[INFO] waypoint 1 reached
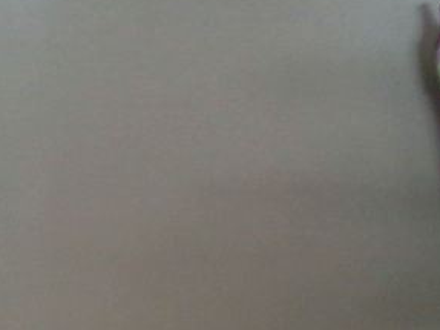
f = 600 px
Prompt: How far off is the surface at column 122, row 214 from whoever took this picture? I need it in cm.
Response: 53.0 centimetres, roughly.

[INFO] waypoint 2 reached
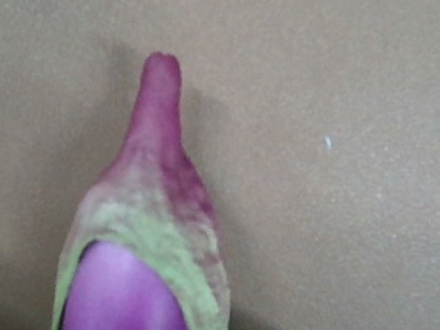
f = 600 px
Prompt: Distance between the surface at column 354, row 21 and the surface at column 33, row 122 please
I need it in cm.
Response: Just about 7.8 centimetres.

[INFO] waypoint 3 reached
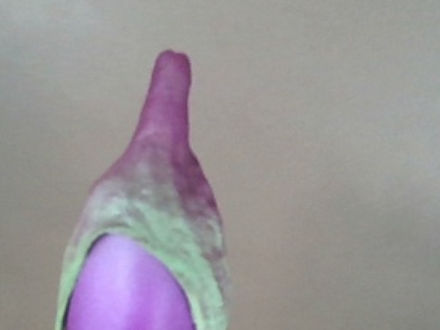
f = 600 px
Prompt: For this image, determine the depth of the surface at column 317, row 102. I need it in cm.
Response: The depth is 34.2 centimetres.

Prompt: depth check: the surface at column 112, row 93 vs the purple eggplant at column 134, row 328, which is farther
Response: The surface at column 112, row 93 lies farther out.

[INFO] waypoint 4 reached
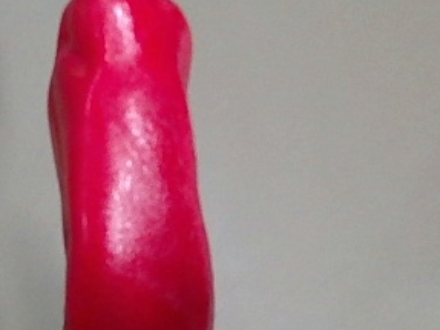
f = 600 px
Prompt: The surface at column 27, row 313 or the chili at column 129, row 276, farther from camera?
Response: The surface at column 27, row 313 is the more distant one.

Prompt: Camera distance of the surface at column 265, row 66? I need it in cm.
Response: Its depth is about 38.2 centimetres.

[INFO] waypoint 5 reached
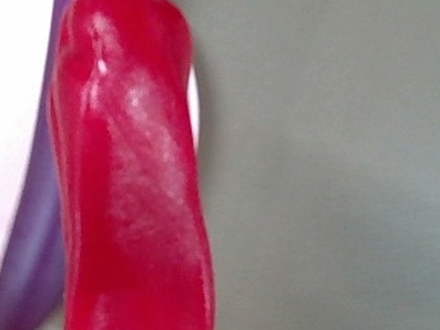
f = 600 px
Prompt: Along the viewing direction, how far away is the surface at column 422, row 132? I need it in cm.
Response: The surface at column 422, row 132 sits about 32.3 centimetres away.

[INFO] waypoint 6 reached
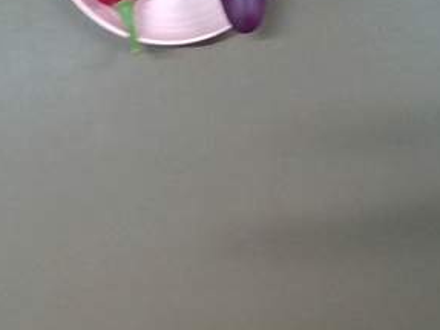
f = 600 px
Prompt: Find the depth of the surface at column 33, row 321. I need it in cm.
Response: I'd estimate 52.8 centimetres.

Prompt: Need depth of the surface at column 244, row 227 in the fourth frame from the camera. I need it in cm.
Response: Estimated at 39.7 centimetres.

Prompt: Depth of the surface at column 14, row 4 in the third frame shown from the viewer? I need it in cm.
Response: Depth: 34.5 centimetres.

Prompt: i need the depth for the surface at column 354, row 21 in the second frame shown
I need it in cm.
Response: 14.1 centimetres or so.

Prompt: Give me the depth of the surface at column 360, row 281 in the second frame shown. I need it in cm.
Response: Roughly 14.8 centimetres from the viewpoint.

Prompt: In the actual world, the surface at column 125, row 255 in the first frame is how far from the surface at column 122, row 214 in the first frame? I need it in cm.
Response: Somewhere around 4.0 centimetres.

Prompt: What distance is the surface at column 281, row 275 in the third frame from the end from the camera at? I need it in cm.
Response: That's 41.4 centimetres.

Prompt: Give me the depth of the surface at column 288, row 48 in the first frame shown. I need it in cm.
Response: 50.7 centimetres or so.

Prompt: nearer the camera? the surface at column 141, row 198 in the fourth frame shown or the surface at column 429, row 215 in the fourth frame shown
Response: The surface at column 141, row 198 in the fourth frame shown sits closer.

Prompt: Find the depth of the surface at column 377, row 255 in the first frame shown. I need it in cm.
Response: 56.2 centimetres or so.

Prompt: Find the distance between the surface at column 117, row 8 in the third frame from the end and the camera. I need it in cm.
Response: I'd say 12.1 centimetres.

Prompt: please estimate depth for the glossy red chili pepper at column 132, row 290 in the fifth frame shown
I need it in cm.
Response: I'd estimate 12.0 centimetres.

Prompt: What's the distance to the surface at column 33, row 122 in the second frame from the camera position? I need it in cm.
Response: 13.7 centimetres from the camera.

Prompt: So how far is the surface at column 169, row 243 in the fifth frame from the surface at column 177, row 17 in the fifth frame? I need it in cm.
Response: I'd say 4.7 centimetres.

